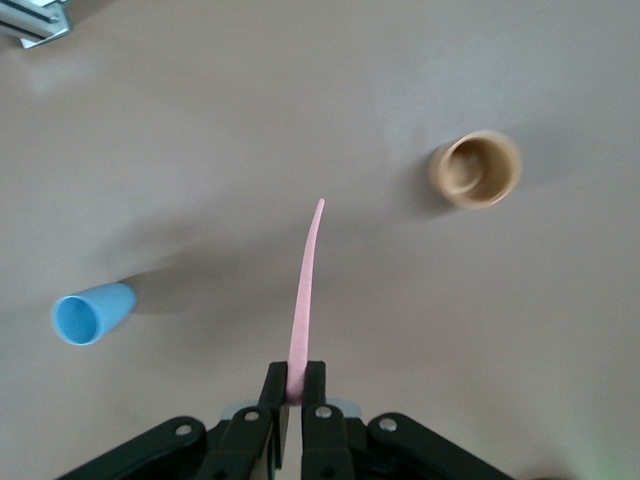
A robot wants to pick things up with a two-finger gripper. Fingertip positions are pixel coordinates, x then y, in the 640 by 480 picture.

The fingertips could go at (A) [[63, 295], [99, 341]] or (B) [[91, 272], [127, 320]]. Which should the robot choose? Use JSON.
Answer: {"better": "A", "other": "slips"}

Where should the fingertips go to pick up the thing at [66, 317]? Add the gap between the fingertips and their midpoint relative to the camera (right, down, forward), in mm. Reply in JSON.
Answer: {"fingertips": [[73, 287], [106, 338]], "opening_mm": 90, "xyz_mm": [-351, 109, 580]}

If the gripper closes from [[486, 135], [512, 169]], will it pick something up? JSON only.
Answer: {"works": false, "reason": "too_narrow"}

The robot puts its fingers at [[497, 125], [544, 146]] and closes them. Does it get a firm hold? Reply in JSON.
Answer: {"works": false, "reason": "slips"}

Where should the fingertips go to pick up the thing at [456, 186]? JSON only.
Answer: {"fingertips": [[485, 210], [499, 134]]}

